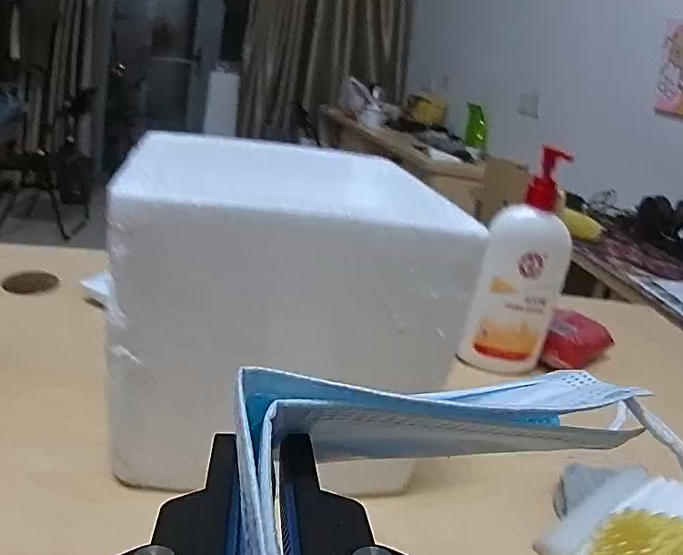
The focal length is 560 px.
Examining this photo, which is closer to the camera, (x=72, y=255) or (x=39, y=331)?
(x=39, y=331)

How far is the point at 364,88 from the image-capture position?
118.77 inches

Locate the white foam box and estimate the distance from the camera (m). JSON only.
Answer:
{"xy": [283, 301], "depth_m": 0.244}

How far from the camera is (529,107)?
219.9 cm

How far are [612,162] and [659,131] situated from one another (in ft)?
0.780

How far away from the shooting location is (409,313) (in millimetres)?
260

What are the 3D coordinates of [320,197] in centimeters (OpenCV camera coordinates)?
(-1.4, -5.6, 39.3)

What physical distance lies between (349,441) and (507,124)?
249.1 centimetres

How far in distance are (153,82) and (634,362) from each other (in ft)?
11.996

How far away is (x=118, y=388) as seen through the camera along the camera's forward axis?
0.245 meters

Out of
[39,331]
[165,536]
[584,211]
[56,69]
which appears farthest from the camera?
[56,69]

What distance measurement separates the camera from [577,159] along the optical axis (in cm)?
188.6

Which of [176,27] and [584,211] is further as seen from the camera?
[176,27]

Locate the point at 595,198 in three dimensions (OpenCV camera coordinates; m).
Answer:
(0.878, -0.273, 1.777)

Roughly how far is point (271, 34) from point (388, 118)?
1.173 meters

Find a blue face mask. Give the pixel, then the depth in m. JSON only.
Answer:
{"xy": [424, 412], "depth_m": 0.112}

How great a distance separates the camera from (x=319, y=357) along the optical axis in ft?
0.848

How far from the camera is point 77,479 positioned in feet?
0.864

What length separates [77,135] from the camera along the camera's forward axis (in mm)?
3053
